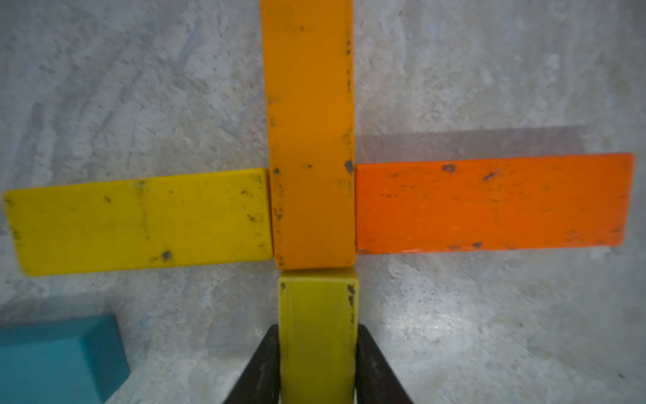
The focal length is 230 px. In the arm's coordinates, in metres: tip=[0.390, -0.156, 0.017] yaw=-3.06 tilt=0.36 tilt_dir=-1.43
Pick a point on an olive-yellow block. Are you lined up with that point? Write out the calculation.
Olive-yellow block: at (316, 300)
Going straight down, the gripper lands at: (318, 332)
Gap right in the picture ≈ 0.000 m
Gap up in the picture ≈ 0.022 m
Picture right, in the arm's axes = (cos(yaw), sin(yaw)) = (cos(-3.06), sin(-3.06)) = (-0.997, -0.082)
Picture up, in the arm's axes = (-sin(yaw), cos(yaw)) = (0.082, -0.997)
Move = gap right · picture right + gap up · picture up = 0.000 · (-0.997, -0.082) + 0.022 · (0.082, -0.997) = (0.002, -0.022) m
Goal = tip + move = (0.390, -0.156) + (0.002, -0.022) = (0.392, -0.178) m
Length of the move = √(0.002² + (-0.022)²) = 0.022 m
Lined up (within 0.02 m)? 0.022 ≥ 0.02, so no
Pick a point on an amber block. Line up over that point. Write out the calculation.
Amber block: at (309, 132)
Going straight down, the gripper lands at: (318, 332)
Gap right in the picture ≈ -0.002 m
Gap up in the picture ≈ 0.073 m
Picture right, in the arm's axes = (cos(yaw), sin(yaw)) = (cos(-3.06), sin(-3.06)) = (-0.997, -0.082)
Picture up, in the arm's axes = (-sin(yaw), cos(yaw)) = (0.082, -0.997)
Move = gap right · picture right + gap up · picture up = -0.002 · (-0.997, -0.082) + 0.073 · (0.082, -0.997) = (0.008, -0.073) m
Goal = tip + move = (0.390, -0.156) + (0.008, -0.073) = (0.398, -0.229) m
Length of the move = √(0.008² + (-0.073)²) = 0.073 m
Lined up before the move (within 0.02 m)? 0.073 ≥ 0.02, so no
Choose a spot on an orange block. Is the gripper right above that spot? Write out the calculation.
Orange block: at (489, 204)
Going straight down, the gripper lands at: (318, 332)
Gap right in the picture ≈ 0.055 m
Gap up in the picture ≈ 0.053 m
Picture right, in the arm's axes = (cos(yaw), sin(yaw)) = (cos(-3.06), sin(-3.06)) = (-0.997, -0.082)
Picture up, in the arm's axes = (-sin(yaw), cos(yaw)) = (0.082, -0.997)
Move = gap right · picture right + gap up · picture up = 0.055 · (-0.997, -0.082) + 0.053 · (0.082, -0.997) = (-0.050, -0.057) m
Goal = tip + move = (0.390, -0.156) + (-0.050, -0.057) = (0.340, -0.213) m
Length of the move = √((-0.050)² + (-0.057)²) = 0.076 m
Lined up (within 0.02 m)? 0.076 ≥ 0.02, so no
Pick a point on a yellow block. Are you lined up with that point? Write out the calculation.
Yellow block: at (139, 221)
Going straight down, the gripper lands at: (318, 332)
Gap right in the picture ≈ -0.059 m
Gap up in the picture ≈ 0.048 m
Picture right, in the arm's axes = (cos(yaw), sin(yaw)) = (cos(-3.06), sin(-3.06)) = (-0.997, -0.082)
Picture up, in the arm's axes = (-sin(yaw), cos(yaw)) = (0.082, -0.997)
Move = gap right · picture right + gap up · picture up = -0.059 · (-0.997, -0.082) + 0.048 · (0.082, -0.997) = (0.063, -0.043) m
Goal = tip + move = (0.390, -0.156) + (0.063, -0.043) = (0.453, -0.199) m
Length of the move = √(0.063² + (-0.043)²) = 0.076 m
Lined up (within 0.02 m)? 0.076 ≥ 0.02, so no
